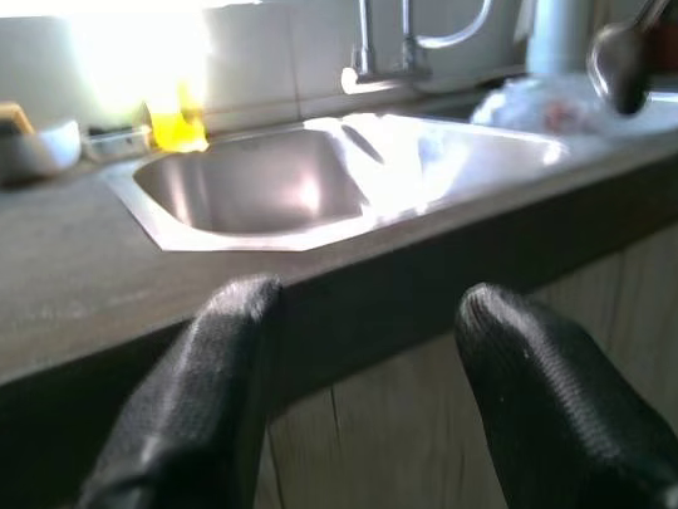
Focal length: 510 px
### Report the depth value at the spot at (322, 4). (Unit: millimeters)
856 millimeters

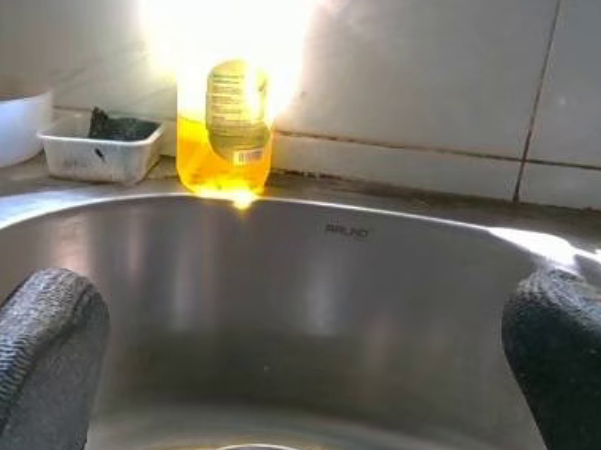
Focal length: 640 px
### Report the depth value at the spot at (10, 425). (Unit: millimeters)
61 millimeters

